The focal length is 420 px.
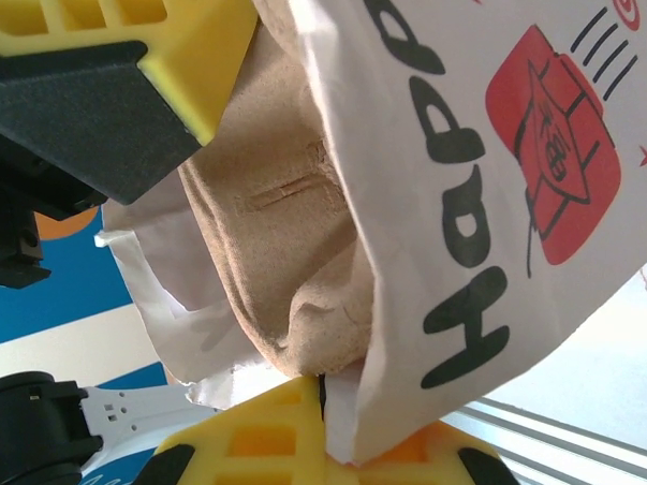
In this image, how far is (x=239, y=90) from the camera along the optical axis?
11.7 centimetres

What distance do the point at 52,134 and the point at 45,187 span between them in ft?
0.12

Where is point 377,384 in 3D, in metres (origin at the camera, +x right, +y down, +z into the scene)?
(0.008, 0.021, 0.061)

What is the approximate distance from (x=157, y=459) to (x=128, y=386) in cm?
82.3

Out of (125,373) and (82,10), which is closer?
(82,10)

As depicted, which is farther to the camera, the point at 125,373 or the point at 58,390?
the point at 125,373

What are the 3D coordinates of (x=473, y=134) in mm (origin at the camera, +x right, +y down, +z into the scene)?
(23, -17, 66)

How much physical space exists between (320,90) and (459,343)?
1.68 inches

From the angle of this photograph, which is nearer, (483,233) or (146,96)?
(483,233)

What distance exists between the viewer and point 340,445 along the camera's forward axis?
62 millimetres

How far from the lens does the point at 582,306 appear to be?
8.1 cm

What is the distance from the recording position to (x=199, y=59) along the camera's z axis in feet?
0.32

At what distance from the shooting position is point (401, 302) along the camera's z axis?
6.0cm

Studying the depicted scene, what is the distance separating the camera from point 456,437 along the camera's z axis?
6.6 centimetres

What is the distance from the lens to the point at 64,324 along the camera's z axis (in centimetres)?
71.4

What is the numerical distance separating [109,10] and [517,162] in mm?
87

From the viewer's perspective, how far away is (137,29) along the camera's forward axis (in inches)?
3.44

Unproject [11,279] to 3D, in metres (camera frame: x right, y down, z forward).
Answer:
(-0.088, 0.010, 0.117)

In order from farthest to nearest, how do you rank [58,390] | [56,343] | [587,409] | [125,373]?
[125,373]
[56,343]
[58,390]
[587,409]

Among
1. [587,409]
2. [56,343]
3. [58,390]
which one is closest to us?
[587,409]

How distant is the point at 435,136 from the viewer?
6.2 cm

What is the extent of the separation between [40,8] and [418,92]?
3.12 inches

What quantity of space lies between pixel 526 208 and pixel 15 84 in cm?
9.5
